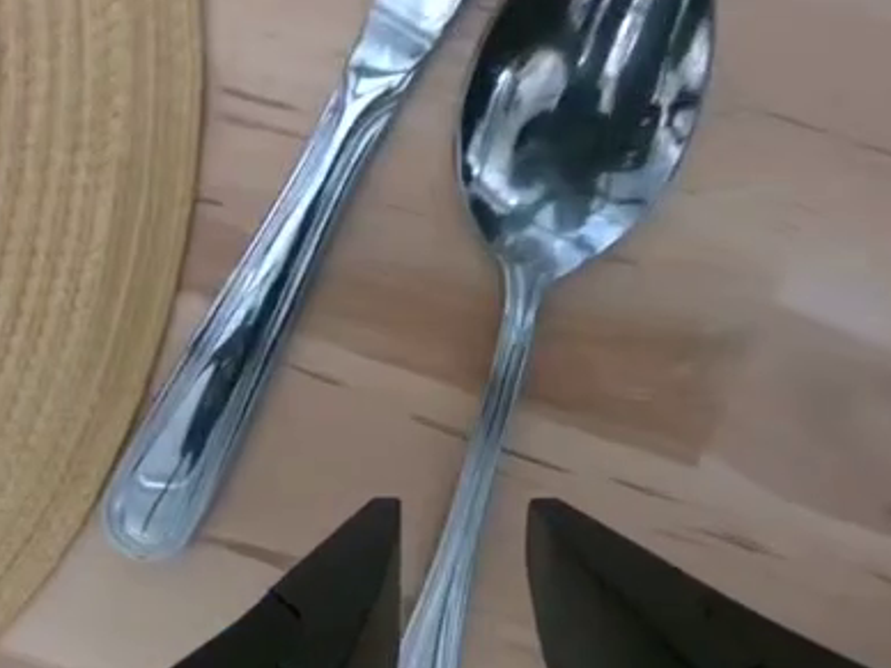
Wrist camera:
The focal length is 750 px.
Question: What is the forward (approach-axis) distance from the jaw tips to the spoon at column 572, row 120 (cm)?
Answer: 4.0

Question: What is the forward (approach-axis) distance from the jaw tips to the knife at column 274, row 278 (cm)?
Answer: 4.3

Question: If the gripper were to line up with the spoon at column 572, row 120, would it shift left or right?
Answer: right

Question: alignment move for the knife at column 274, row 278 (cm)?
Answer: left 3.3, then up 2.8

